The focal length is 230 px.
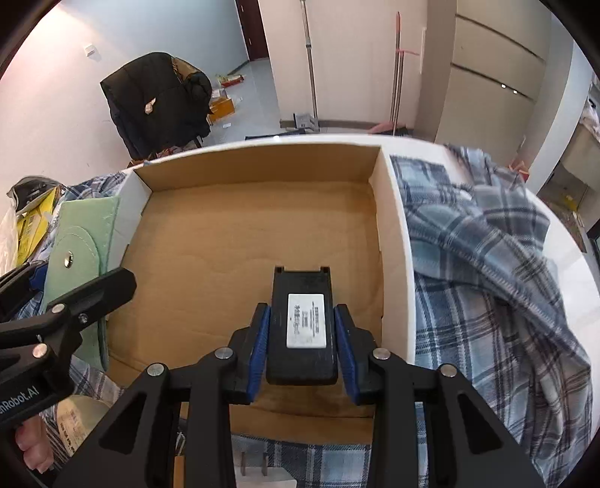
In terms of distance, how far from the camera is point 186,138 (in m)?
1.198

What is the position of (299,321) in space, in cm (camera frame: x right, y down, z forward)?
(0.0, 3.5, 11.3)

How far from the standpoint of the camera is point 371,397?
65mm

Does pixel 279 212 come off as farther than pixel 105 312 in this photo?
Yes

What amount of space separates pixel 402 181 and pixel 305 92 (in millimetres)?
1445

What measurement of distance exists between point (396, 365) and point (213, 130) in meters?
2.091

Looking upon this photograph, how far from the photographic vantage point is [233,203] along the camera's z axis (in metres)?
0.190

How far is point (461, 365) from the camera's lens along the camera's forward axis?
11.1cm

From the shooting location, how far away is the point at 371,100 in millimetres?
1193

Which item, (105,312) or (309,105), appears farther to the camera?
(309,105)

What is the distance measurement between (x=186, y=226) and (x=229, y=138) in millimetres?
1679

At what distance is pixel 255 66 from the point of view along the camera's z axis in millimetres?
2697

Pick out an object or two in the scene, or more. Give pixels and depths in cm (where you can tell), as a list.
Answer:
- round tin (81,417)
- box floor (240,240): 17.3 cm
- black battery pack (302,323): 11.2 cm
- pouch (81,248)
- white round table (578,270)

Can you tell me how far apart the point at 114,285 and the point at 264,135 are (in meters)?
1.675

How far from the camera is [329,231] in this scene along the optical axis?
0.168m

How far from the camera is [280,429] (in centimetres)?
8.7

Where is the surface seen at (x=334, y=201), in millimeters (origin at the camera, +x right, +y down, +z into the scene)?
(28, -39, 179)

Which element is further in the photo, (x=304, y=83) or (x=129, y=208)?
(x=304, y=83)
